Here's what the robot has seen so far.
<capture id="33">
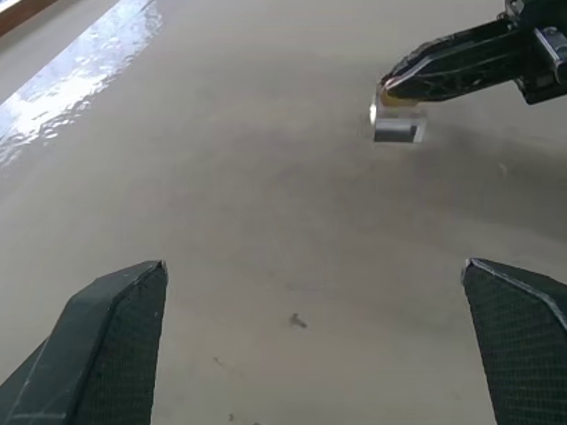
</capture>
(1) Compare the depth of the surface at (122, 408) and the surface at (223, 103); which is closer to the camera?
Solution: the surface at (122, 408)
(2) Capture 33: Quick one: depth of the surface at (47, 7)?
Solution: 417 mm
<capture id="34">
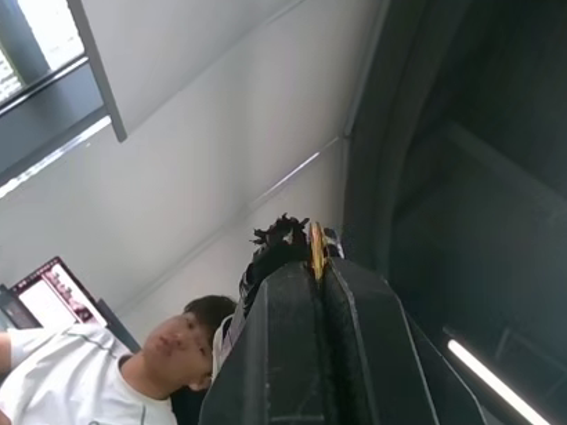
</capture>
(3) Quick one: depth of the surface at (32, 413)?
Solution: 925 mm
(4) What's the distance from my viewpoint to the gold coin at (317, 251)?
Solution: 99 mm
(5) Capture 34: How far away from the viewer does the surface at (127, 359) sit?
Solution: 1002 mm
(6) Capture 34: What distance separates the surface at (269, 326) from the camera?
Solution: 72 mm
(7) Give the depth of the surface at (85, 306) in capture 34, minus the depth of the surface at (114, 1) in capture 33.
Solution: 899 mm
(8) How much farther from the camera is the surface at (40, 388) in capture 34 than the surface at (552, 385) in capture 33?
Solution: 872 mm
